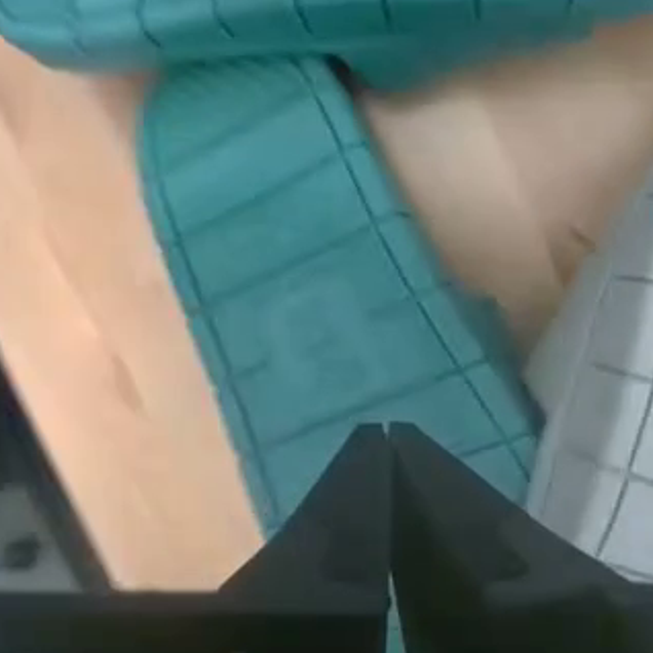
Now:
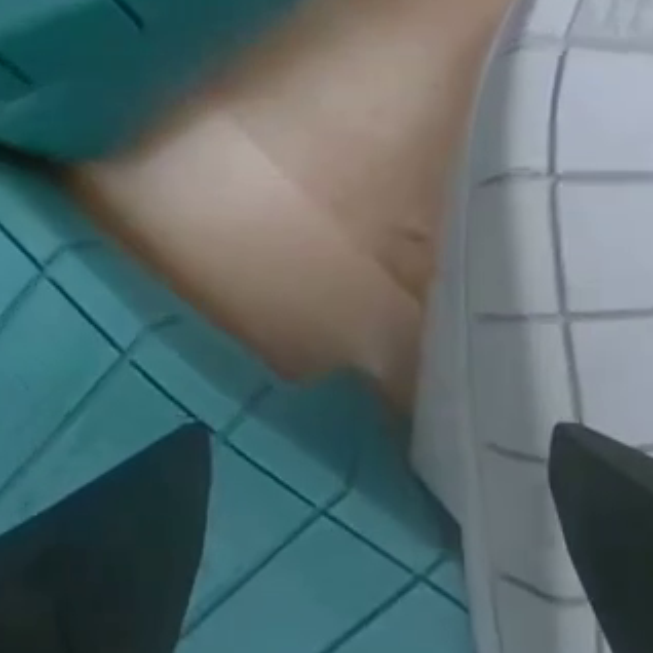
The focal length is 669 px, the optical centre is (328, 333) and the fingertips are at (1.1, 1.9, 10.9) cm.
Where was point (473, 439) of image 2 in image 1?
[583, 355]
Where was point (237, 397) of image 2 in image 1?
[434, 277]
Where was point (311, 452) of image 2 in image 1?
[468, 328]
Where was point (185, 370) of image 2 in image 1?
[411, 247]
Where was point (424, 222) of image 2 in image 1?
[591, 227]
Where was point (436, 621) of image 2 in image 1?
[509, 472]
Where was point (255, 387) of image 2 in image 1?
[444, 279]
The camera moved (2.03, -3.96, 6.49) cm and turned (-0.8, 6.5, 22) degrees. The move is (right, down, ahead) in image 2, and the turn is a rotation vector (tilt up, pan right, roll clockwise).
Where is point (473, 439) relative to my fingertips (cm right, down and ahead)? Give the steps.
Match in image 1: (583, 355)
Lens distortion: small
Without the rotation = (583, 355) rotated by (0.8, -6.5, -22) degrees = (490, 266)
Parallax in y = 266 - 439 = -173 px
Pixels from centre = 266 - 333 = -67 px
Depth = (focal length * move down - pixels from centre * move ahead) / parallax = (669 * (-3.96) - (-67) * 6.49) / (-173) = (-2649.24 - (-434.83)) / (-173) = -2214.41 / (-173) = 12.8 cm
Right of the camera = (x - centre x) * depth / focal length = (473 - 328) * 12.8 / 669 = 2.8 cm
Down from the camera = (y - centre y) * depth / focal length = (439 - 333) * 12.8 / 669 = 2.0 cm
Offset = (right, down, depth) - fingertips = (2.8, 2.0, 12.8) - (1.1, 1.9, 10.9) = (1.7, 0.1, 1.9) cm
Would closing now pinch that exact spot? no
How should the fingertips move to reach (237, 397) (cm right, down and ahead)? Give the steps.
Match in image 1: (434, 277)
Lens distortion: small
Without the rotation = (434, 277) rotated by (0.8, -6.5, -22) degrees = (329, 247)
Parallax in y = 247 - 397 = -150 px
Pixels from centre = 247 - 333 = -86 px
Depth = (focal length * move down - pixels from centre * move ahead) / parallax = (669 * (-3.96) - (-86) * 6.49) / (-150) = (-2649.24 - (-558.14)) / (-150) = -2091.1 / (-150) = 13.9 cm
Right of the camera = (x - centre x) * depth / focal length = (237 - 328) * 13.9 / 669 = -1.9 cm
Down from the camera = (y - centre y) * depth / focal length = (397 - 333) * 13.9 / 669 = 1.3 cm
Offset = (right, down, depth) - fingertips = (-1.9, 1.3, 13.9) - (1.1, 1.9, 10.9) = (-3.0, -0.6, 3.0) cm
Would closing now pinch that exact spot? no
